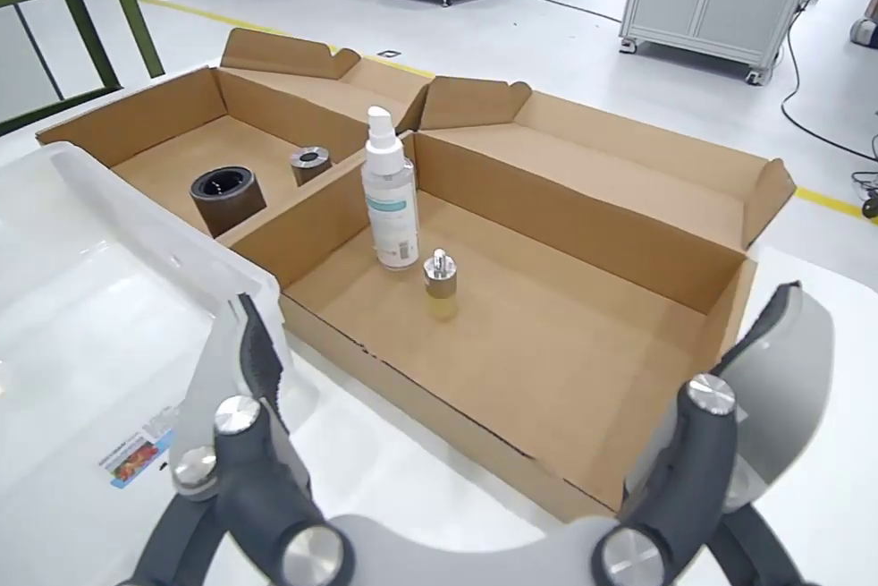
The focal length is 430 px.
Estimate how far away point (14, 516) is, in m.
0.237
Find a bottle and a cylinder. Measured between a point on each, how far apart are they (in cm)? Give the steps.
Bottle: pixel (389, 174), depth ≈ 31.4 cm
Cylinder: pixel (226, 194), depth ≈ 34.2 cm
Difference in the image plane ≈ 13.6 cm
Depth difference = 34.2 − 31.4 = 2.8 cm
Straight-line distance = √(difference in the image plane² + depth difference²) = √(13.6² + 2.8²) = 13.9 cm
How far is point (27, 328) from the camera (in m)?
0.333
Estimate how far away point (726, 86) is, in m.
2.435
